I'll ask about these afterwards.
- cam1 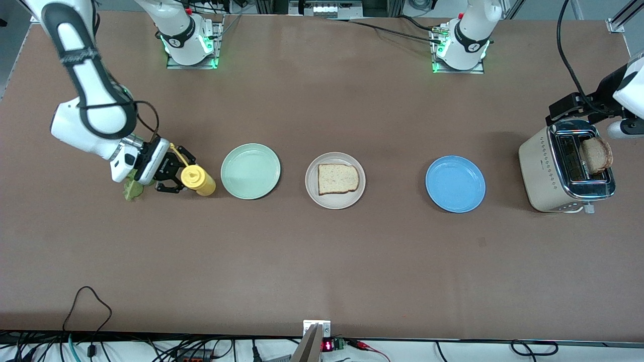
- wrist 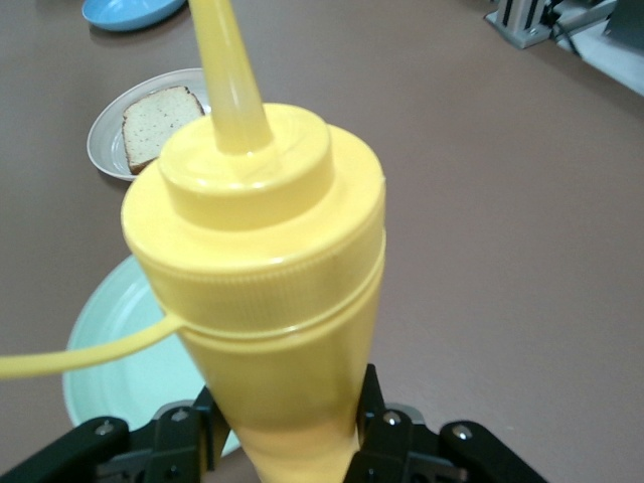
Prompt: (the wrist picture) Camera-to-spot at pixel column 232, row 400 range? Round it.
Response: ~0.11m

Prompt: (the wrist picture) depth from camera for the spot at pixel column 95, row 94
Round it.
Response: ~0.56m

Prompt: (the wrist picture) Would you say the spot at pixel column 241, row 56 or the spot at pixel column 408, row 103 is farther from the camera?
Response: the spot at pixel column 408, row 103

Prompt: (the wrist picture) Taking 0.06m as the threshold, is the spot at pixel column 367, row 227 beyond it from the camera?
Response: yes

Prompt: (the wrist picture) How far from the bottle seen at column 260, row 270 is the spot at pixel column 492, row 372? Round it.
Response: ~0.26m

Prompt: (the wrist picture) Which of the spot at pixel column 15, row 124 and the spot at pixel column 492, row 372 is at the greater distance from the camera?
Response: the spot at pixel column 15, row 124

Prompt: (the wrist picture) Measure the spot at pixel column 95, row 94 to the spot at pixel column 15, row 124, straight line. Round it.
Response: ~0.12m

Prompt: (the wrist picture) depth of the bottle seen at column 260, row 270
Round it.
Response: ~0.07m

